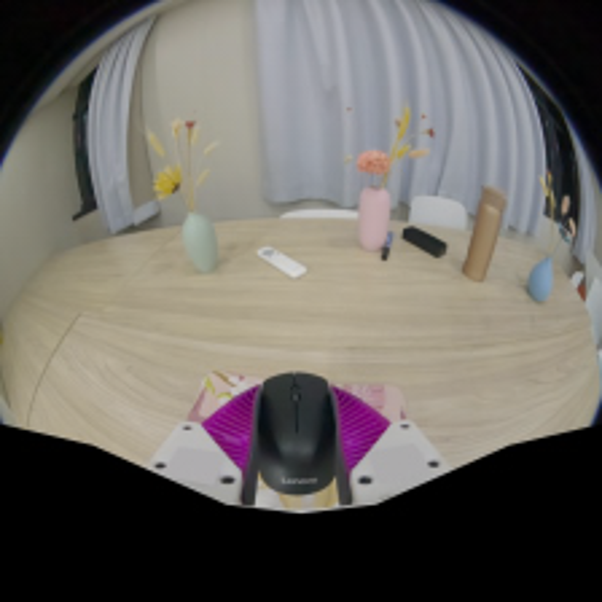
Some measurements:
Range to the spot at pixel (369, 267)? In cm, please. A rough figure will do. 48 cm
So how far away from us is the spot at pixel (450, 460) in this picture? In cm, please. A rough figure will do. 18 cm
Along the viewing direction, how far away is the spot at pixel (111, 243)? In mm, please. 768 mm
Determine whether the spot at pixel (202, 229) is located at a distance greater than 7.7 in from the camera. Yes
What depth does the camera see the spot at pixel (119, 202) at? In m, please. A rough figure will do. 0.96 m
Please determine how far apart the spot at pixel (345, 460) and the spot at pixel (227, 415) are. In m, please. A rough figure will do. 0.07 m
